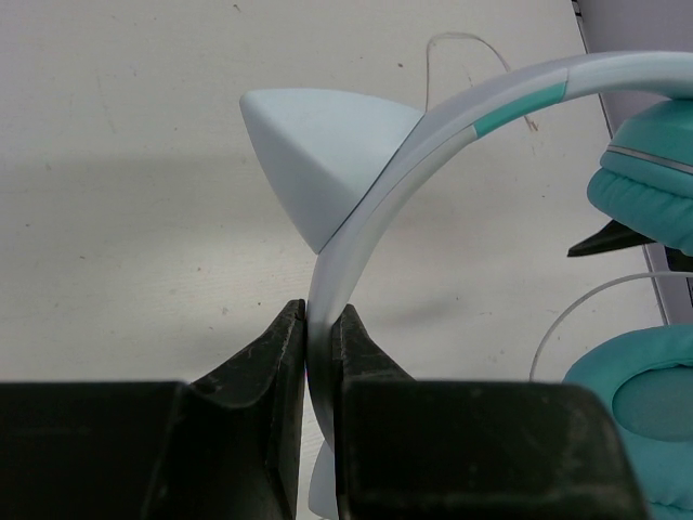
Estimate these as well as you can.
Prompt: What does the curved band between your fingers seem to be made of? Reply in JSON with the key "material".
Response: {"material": "plastic"}

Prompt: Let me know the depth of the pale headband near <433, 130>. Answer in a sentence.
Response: Measured from the camera, the pale headband near <433, 130> is 10.4 centimeters away.

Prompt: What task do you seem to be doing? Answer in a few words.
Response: Gripping a pair of headphones

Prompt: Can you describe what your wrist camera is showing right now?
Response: My dark gripper fingers are on either side of the band of a pair of white and teal cat-ear headphones, above a pale, speckled surface.

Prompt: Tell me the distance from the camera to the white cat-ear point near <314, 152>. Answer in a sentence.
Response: The distance between the lens and the white cat-ear point near <314, 152> is 11.1 centimeters.

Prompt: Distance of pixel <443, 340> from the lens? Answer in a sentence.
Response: The scene depth at pixel <443, 340> is 48.1 centimeters.

